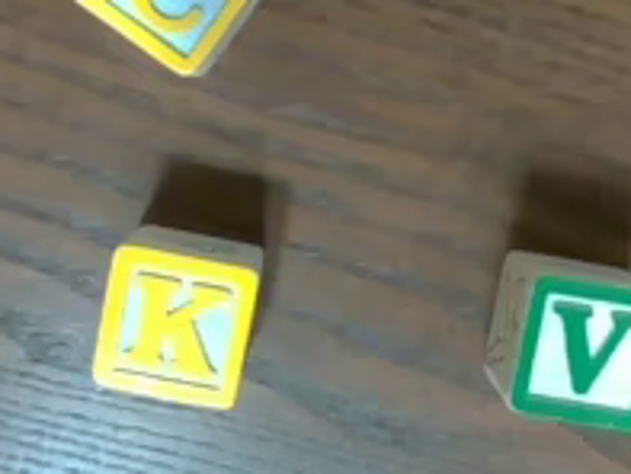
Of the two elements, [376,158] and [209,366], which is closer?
[209,366]

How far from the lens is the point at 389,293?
0.247 m

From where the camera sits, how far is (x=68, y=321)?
9.69 inches

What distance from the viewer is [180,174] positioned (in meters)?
0.242

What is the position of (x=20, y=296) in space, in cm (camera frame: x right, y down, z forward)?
(-6.8, 1.4, 24.5)

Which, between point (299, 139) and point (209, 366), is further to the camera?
point (299, 139)

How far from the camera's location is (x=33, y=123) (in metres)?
0.239

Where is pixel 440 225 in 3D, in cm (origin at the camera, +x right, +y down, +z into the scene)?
(2.9, -0.3, 24.5)

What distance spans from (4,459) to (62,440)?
0.047ft

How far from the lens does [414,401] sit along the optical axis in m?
0.251

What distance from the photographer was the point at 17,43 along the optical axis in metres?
0.237

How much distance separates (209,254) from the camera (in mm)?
220

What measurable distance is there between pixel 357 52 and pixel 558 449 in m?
0.107

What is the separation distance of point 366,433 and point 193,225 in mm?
64

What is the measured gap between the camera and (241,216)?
24.3 centimetres

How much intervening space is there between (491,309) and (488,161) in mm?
35

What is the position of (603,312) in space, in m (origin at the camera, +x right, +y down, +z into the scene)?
(0.060, 0.016, 0.217)

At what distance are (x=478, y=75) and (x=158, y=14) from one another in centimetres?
7.7

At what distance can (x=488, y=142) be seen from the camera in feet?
0.794
